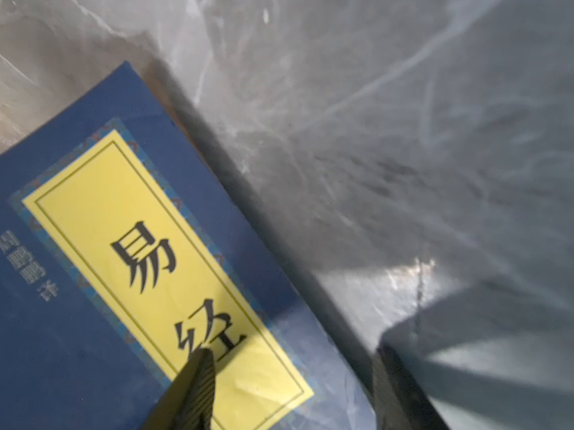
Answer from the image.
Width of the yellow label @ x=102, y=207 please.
approximately 3.0 centimeters
